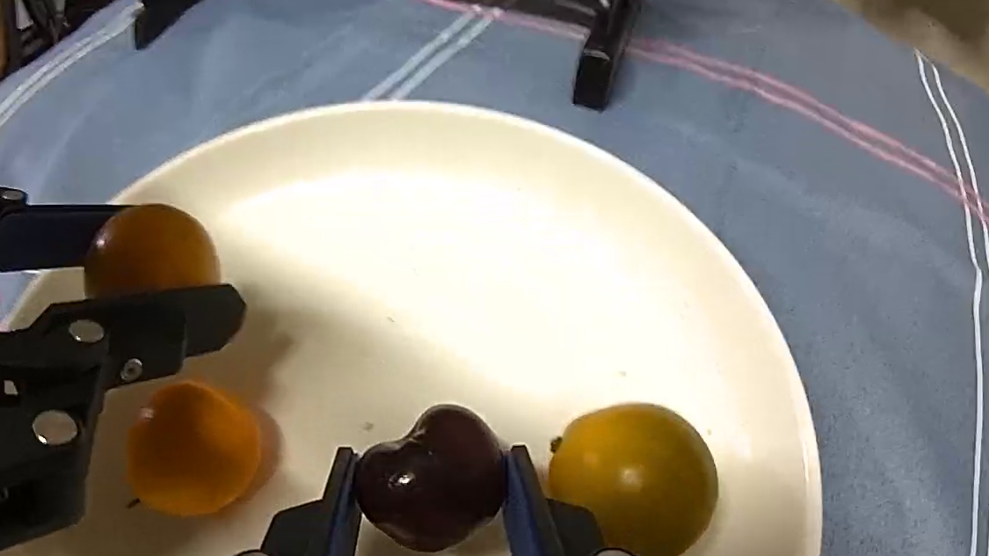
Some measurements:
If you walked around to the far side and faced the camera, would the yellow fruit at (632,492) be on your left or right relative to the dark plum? Left.
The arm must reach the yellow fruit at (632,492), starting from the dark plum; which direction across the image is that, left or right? Right.
